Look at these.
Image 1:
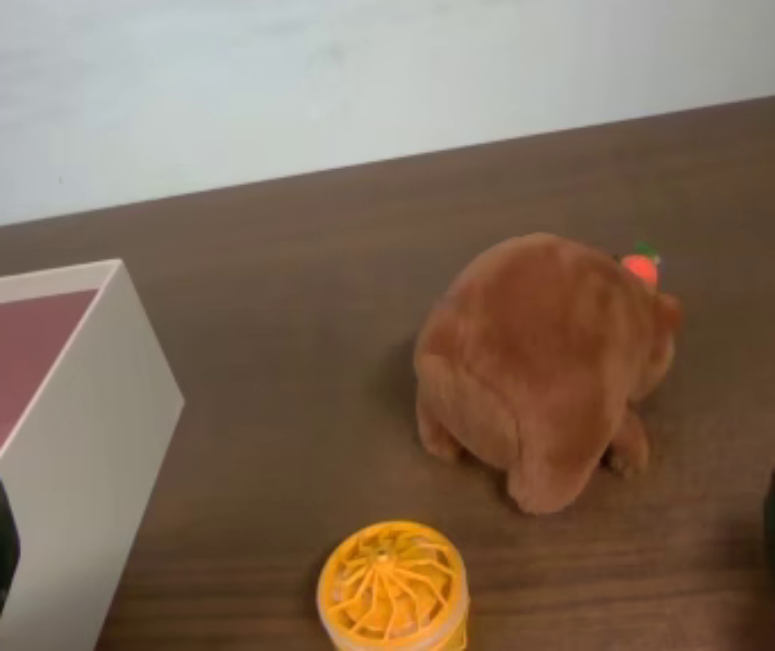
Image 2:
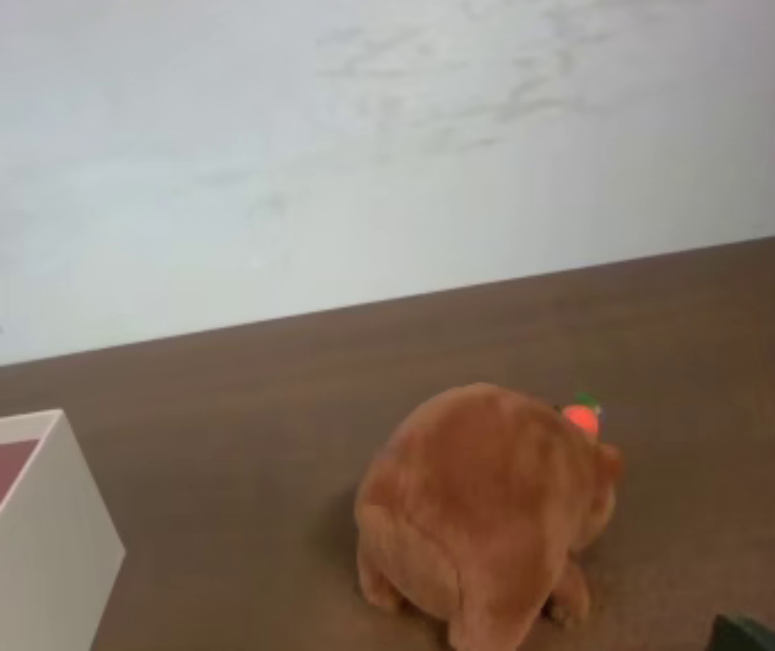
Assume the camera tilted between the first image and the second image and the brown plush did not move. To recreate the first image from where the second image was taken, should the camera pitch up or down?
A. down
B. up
A.
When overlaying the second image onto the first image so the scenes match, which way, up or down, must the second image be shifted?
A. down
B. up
B.
